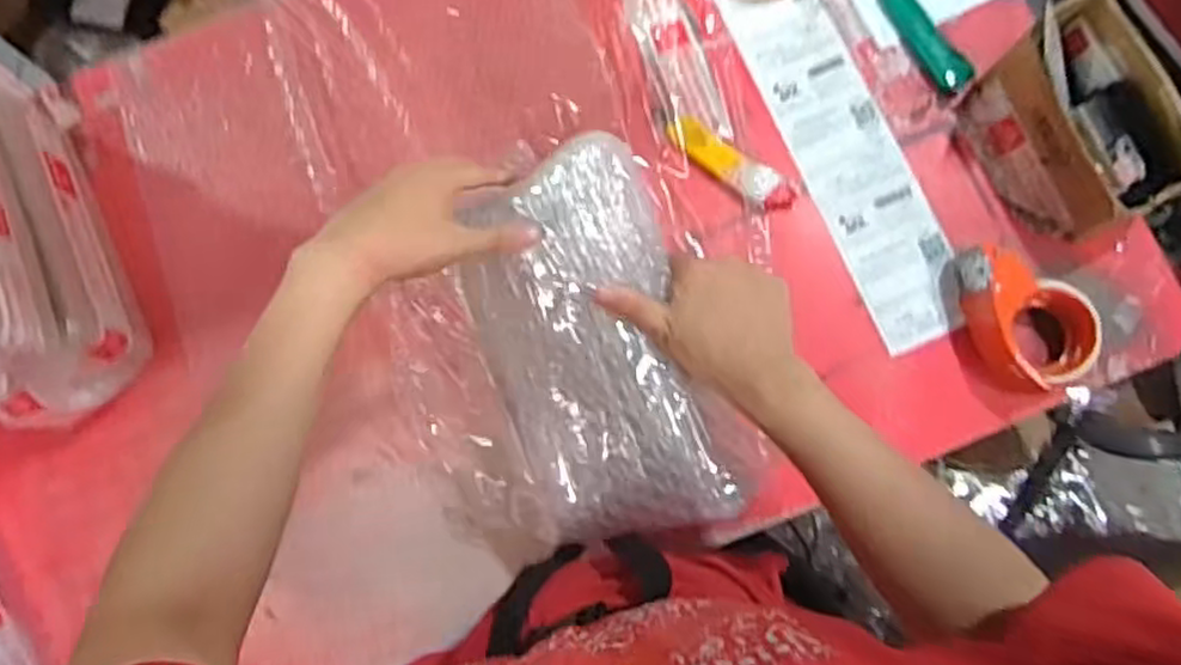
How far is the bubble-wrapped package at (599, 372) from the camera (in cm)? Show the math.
Edges: (565, 141), (727, 521)
Physical size across the line of sight ≈ 32.7 cm
Apparent size = √((727 - 565)² + (521 - 141)²) = 413 px
Focal length ≈ 850 px
Distance = focal length × physical size / apparent size = 850 × 32.7 / 413 = 67.3 cm
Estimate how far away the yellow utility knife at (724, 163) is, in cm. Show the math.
Edges: (669, 125), (791, 205)
Physical size across the line of sight ≈ 14.7 cm
Apparent size = √((791 - 669)² + (205 - 125)²) = 146 px
Distance = focal length × physical size / apparent size = 850 × 14.7 / 146 = 85.6 cm
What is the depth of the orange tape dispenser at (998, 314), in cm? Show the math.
Edges: (961, 315), (1100, 316)
Physical size across the line of sight ≈ 13.0 cm
Apparent size = √((1100 - 961)² + (316 - 315)²) = 139 px
Distance = focal length × physical size / apparent size = 850 × 13.0 / 139 = 79.5 cm
